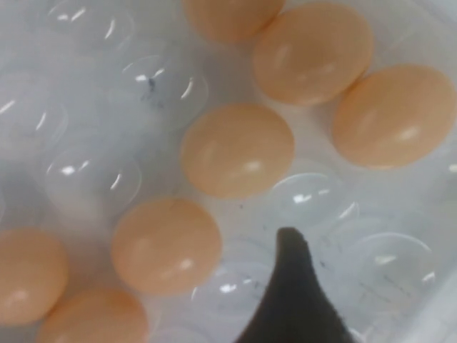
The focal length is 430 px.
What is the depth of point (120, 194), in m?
0.231
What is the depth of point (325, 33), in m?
0.186
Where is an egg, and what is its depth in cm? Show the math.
Position in the image: (315, 50)
Edges: (277, 18), (346, 88)
Apparent size = sqrt((346 - 277)^2 + (88 - 18)^2) = 98 px
True size ≈ 4.5 cm
Depth = focal length * true size / apparent size = 430 * 4.5 / 98 = 19.7 cm
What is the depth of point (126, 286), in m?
0.222
